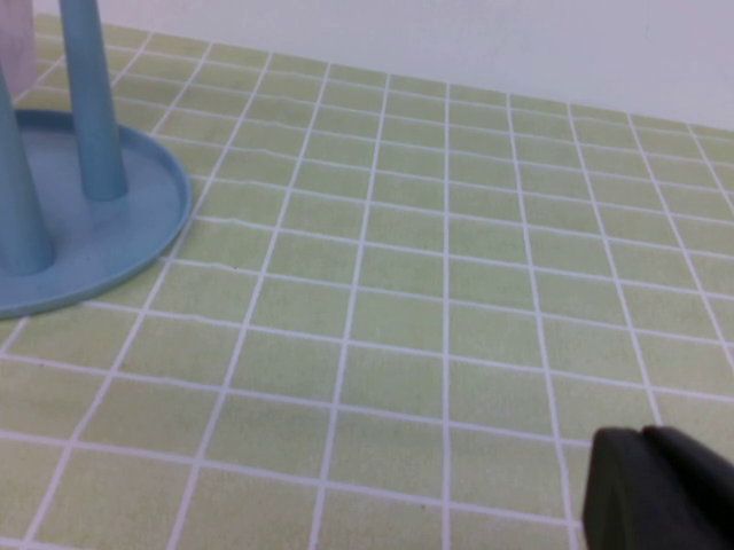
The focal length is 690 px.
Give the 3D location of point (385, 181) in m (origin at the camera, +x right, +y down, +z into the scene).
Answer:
(0.018, -0.066, 0.447)

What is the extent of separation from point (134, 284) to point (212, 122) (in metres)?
0.174

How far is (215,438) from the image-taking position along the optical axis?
0.281 m

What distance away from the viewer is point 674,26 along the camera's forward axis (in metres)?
0.526

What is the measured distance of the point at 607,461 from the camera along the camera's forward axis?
4.09 inches

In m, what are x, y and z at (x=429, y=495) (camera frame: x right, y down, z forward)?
(0.028, 0.083, 0.274)

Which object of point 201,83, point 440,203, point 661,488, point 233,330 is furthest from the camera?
point 201,83

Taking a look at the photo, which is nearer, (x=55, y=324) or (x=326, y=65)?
(x=55, y=324)

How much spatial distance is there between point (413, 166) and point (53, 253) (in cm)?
23.2

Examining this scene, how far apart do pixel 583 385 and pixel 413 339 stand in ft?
0.271

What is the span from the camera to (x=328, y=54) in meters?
0.572

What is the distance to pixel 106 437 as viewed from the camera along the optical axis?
0.275m

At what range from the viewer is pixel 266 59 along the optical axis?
56.4cm

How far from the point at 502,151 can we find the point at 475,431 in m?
0.257

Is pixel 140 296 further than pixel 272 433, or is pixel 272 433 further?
pixel 140 296

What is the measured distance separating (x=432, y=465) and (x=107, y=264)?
0.188 meters

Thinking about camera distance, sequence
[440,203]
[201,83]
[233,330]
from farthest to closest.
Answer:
1. [201,83]
2. [440,203]
3. [233,330]

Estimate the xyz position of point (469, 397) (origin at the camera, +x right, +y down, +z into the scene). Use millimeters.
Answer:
(50, 51, 315)

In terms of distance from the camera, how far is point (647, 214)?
455mm

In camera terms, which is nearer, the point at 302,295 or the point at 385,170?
the point at 302,295

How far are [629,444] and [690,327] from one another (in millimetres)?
301

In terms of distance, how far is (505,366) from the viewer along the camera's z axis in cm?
33.3

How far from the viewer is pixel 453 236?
40.9 centimetres
